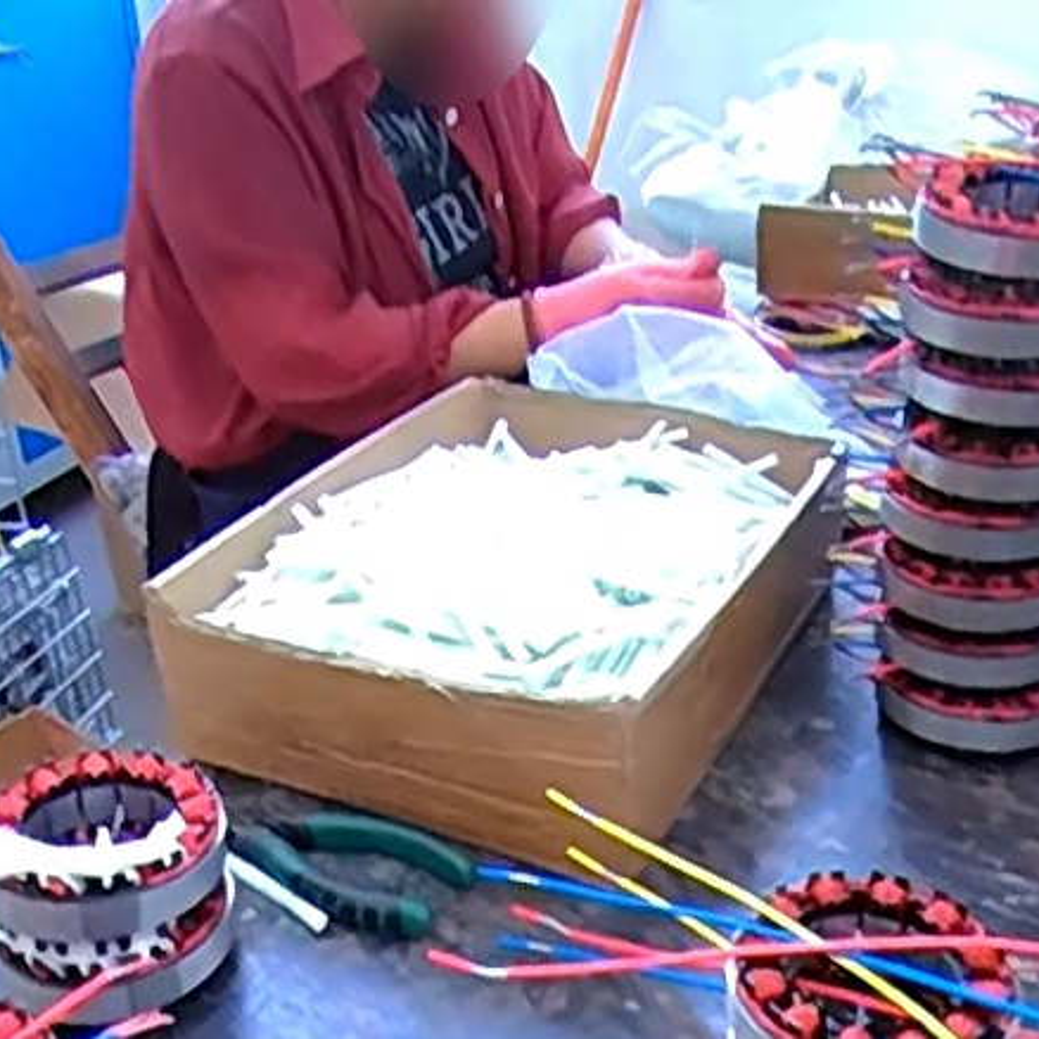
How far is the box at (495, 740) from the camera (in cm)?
71.0
